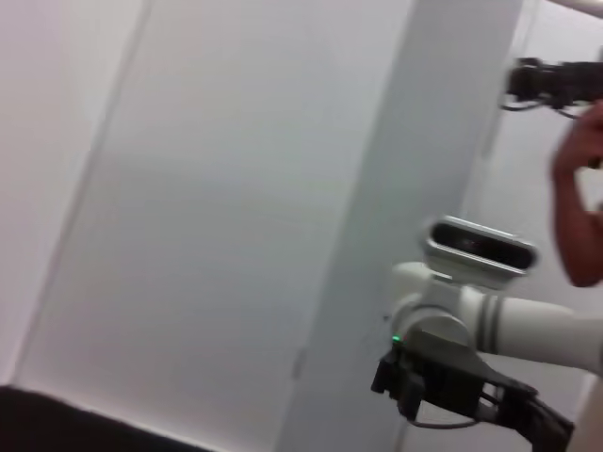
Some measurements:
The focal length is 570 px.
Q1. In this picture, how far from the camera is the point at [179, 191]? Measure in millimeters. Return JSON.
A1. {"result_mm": 858}

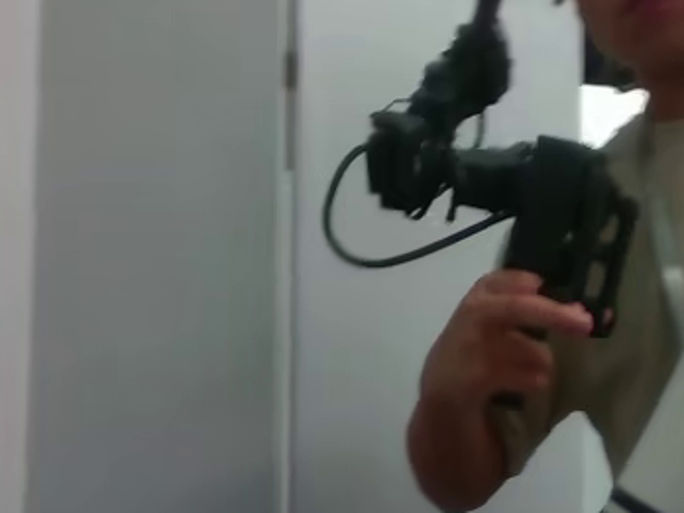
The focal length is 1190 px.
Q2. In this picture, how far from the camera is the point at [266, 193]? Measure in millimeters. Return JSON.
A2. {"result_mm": 1342}

